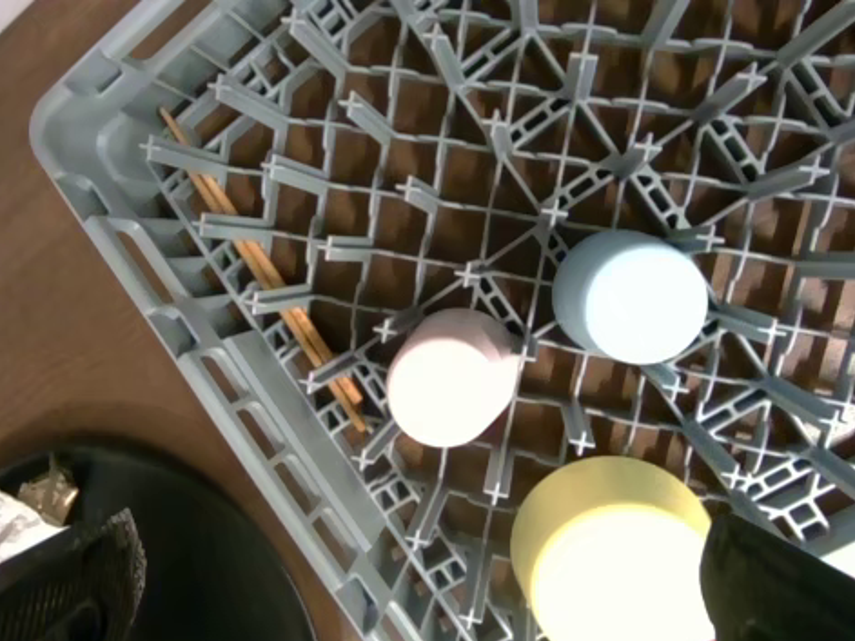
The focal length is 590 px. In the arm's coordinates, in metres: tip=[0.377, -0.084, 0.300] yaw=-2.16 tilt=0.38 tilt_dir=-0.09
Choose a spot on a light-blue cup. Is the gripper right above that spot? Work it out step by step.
Light-blue cup: at (630, 291)
Spot straight below the gripper: (497, 354)
Gap right in the image: about 0.062 m
Gap up in the image: about 0.034 m
Image right, in the arm's axes = (cos(yaw), sin(yaw)) = (cos(-2.16), sin(-2.16)) = (-0.556, -0.831)
Image up, in the arm's axes = (-sin(yaw), cos(yaw)) = (0.831, -0.556)
Move = gap right * image right + gap up * image up = 0.062 * (-0.556, -0.831) + 0.034 * (0.831, -0.556) = (-0.006, -0.070) m
New position = tip + move = (0.377, -0.084) + (-0.006, -0.070) = (0.371, -0.154) m
Length of the move = sqrt((-0.006)^2 + (-0.070)^2) = 0.070 m
Lined up (within 0.02 m)? 0.070 >= 0.02, so no
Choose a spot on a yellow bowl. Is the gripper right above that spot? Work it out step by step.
Yellow bowl: at (610, 529)
Spot straight below the gripper: (497, 354)
Gap right in the image: about 0.060 m
Gap up in the image: about -0.090 m
Image right, in the arm's axes = (cos(yaw), sin(yaw)) = (cos(-2.16), sin(-2.16)) = (-0.556, -0.831)
Image up, in the arm's axes = (-sin(yaw), cos(yaw)) = (0.831, -0.556)
Move = gap right * image right + gap up * image up = 0.060 * (-0.556, -0.831) + (-0.090) * (0.831, -0.556) = (-0.108, 0.000) m
New position = tip + move = (0.377, -0.084) + (-0.108, 0.000) = (0.269, -0.084) m
Length of the move = sqrt((-0.108)^2 + 0.000^2) = 0.108 m
Lined up (within 0.02 m)? 0.108 >= 0.02, so no
